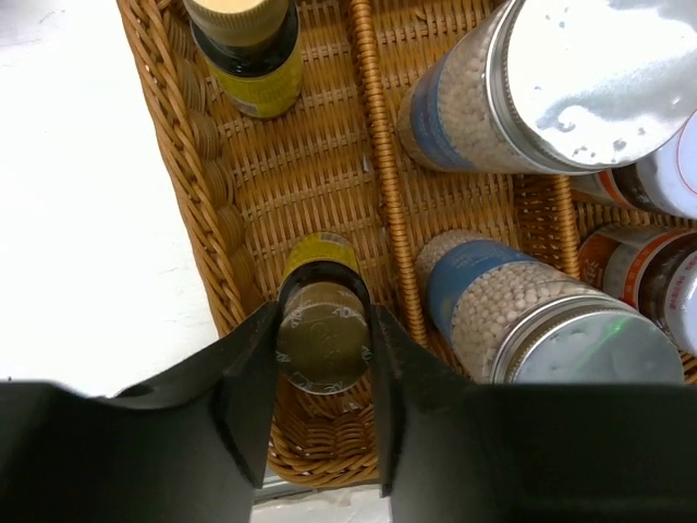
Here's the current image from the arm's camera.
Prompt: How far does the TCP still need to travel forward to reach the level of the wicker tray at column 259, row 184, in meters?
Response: Approx. 0.120 meters

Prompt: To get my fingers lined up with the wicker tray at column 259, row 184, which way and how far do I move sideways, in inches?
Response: 1.7 inches to the left

